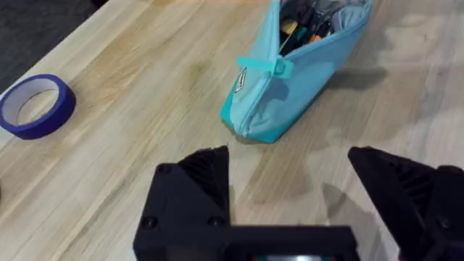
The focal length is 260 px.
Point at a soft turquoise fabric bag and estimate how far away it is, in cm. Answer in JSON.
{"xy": [279, 83], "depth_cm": 27.8}
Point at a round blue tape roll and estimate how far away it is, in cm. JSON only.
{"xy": [42, 83], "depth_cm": 38.9}
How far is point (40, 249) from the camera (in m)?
0.287
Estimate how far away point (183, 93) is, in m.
0.373
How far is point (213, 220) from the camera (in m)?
0.125
